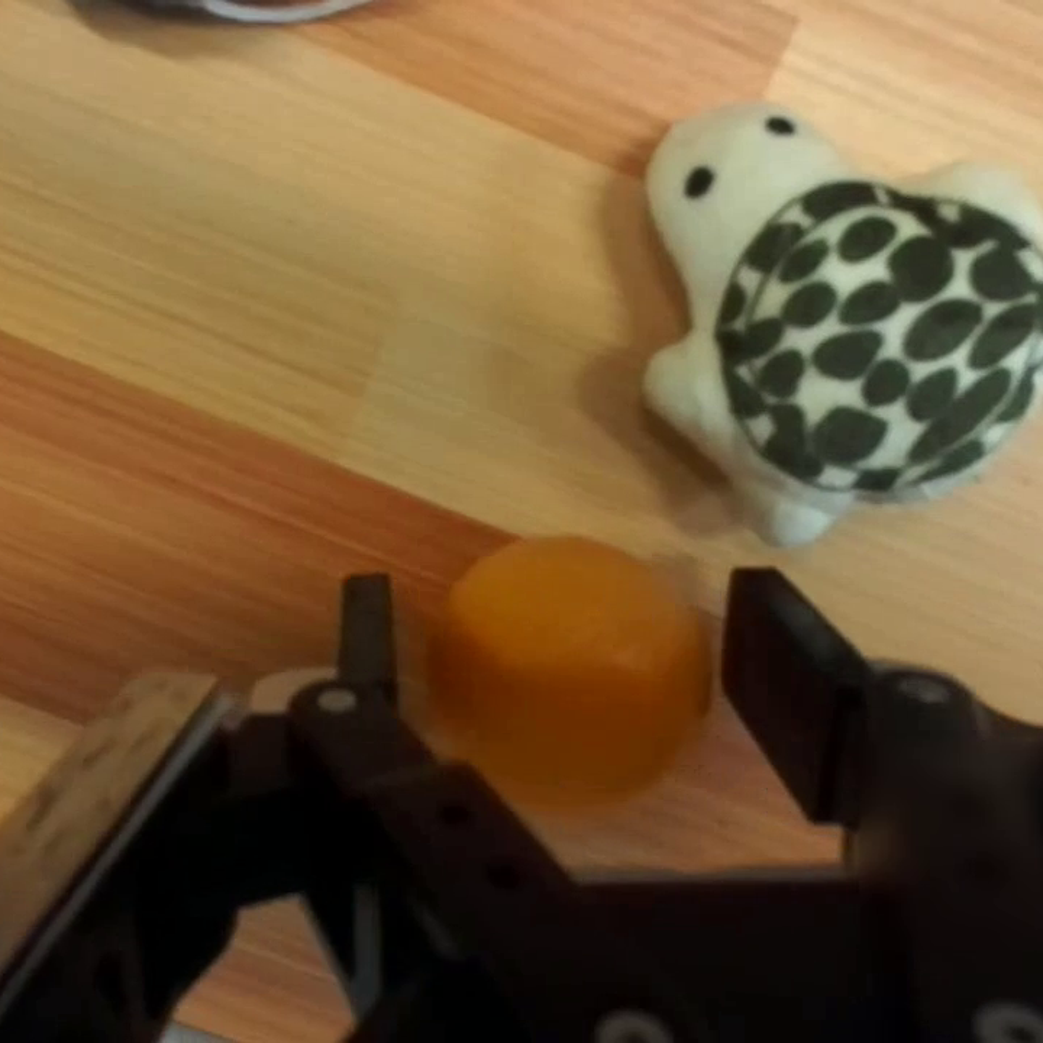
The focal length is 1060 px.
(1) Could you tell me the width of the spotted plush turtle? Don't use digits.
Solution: seven centimetres
